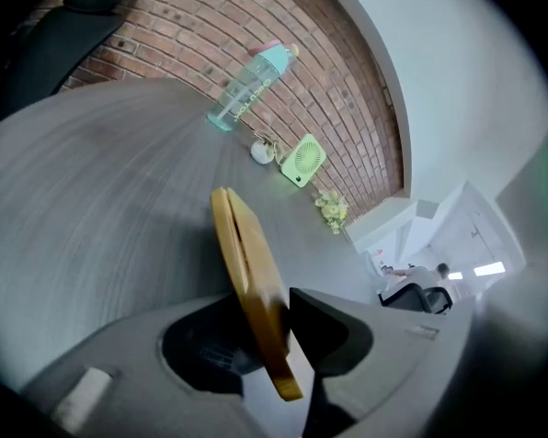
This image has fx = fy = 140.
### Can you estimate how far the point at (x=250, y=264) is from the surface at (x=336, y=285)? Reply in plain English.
Straight line: 24.9 cm.

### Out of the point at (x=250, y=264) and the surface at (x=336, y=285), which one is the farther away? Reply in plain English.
The surface at (x=336, y=285) lies farther out.

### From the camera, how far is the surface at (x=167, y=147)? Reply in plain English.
Around 13.8 cm.

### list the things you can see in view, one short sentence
A yellowish-brown flat object in the gripper, a clear bottle, a small green fan, a white round item, some yellow-green flowers, a brick wall and dark chairs.

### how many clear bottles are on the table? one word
One

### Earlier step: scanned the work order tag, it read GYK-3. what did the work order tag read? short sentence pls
The work order tag read GYK-3.

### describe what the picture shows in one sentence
A gripper holds a flat yellowish-brown piece over a grey table, with a few small items near a brick wall and a person in the background.

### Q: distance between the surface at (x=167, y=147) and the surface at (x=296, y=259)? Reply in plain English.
Estimated: 23.9 cm.

